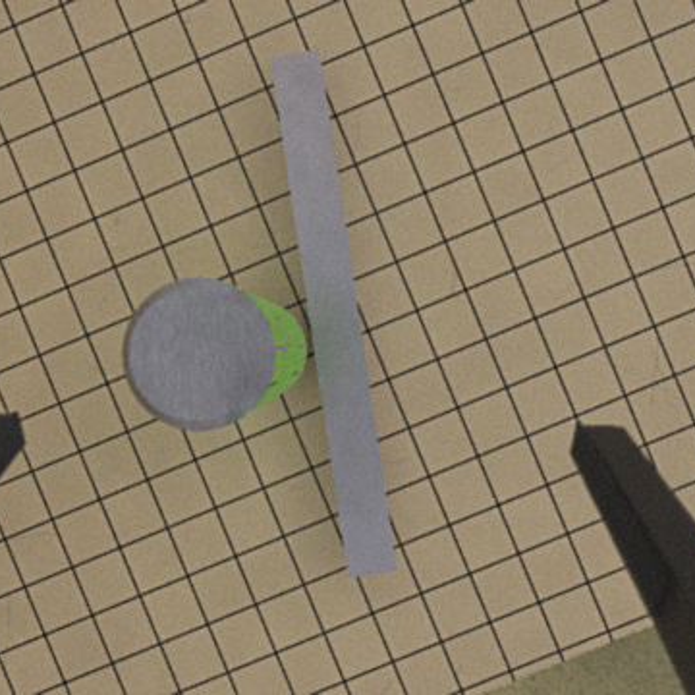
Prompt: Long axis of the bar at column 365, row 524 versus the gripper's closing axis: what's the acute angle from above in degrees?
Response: 80°

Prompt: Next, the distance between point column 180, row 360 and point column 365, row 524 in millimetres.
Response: 158 millimetres

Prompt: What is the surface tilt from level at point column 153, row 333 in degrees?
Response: 0°

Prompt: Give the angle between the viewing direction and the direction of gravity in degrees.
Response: 1°

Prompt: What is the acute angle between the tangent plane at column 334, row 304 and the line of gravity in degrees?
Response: 90°

